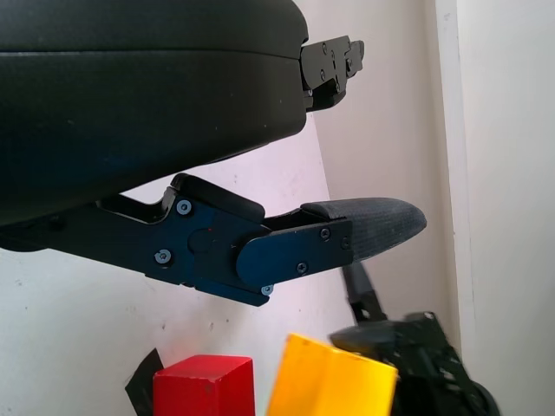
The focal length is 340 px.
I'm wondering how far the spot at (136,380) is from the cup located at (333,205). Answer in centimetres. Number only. Can't see any cup.
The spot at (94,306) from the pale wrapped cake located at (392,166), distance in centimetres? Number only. Not in the image.
Can you see the red block? Write 1 for yes and 0 for no. 1
